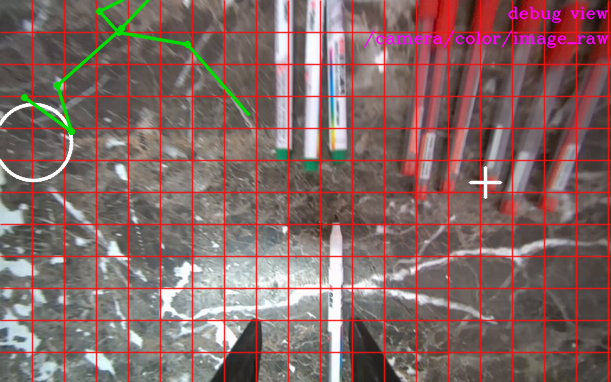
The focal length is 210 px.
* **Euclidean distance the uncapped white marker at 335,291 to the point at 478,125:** 0.137m.
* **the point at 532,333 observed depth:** 0.148m.
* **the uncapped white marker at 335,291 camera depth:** 0.152m.
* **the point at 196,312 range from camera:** 0.161m.
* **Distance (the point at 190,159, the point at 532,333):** 0.263m.
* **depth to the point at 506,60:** 0.128m.
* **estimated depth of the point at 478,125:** 0.134m.
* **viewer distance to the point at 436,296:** 0.149m.
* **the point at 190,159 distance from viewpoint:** 0.148m.
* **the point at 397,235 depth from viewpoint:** 0.145m.
